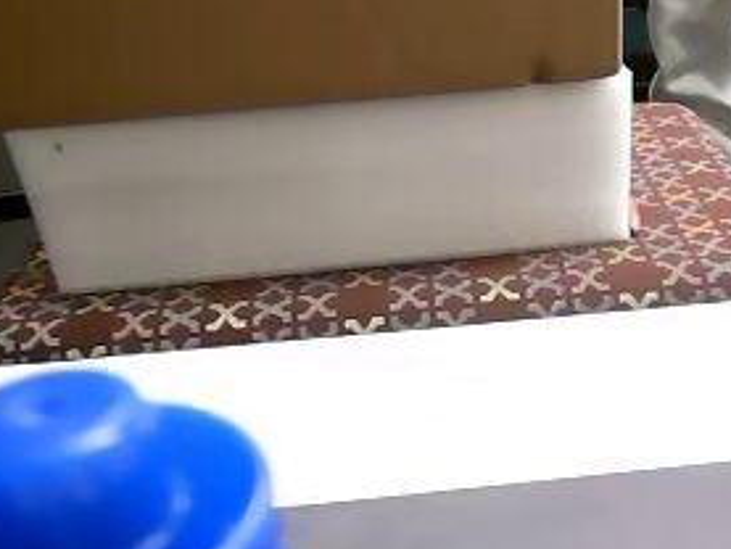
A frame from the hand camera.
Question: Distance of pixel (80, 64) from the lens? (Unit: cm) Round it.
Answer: 59 centimeters

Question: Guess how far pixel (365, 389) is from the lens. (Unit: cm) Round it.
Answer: 26 centimeters

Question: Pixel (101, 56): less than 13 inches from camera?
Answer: No

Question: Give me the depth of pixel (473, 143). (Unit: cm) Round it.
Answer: 59 centimeters

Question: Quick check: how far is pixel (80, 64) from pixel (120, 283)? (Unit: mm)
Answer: 149 millimeters

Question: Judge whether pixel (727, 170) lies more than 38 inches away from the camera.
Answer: No

